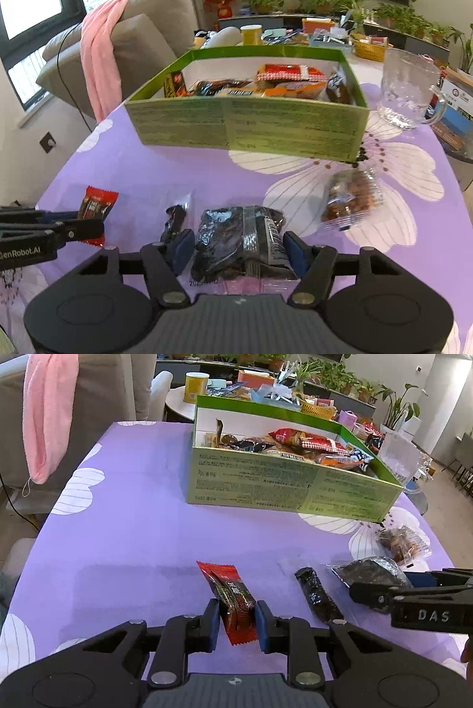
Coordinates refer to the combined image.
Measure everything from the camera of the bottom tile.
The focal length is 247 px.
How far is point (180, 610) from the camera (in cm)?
18.1
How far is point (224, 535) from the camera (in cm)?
24.1
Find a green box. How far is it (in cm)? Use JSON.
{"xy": [288, 486], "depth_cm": 25.7}
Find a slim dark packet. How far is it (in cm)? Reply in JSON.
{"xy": [317, 594], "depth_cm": 20.1}
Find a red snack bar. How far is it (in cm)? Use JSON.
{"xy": [232, 594], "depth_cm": 14.6}
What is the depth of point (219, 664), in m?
0.159
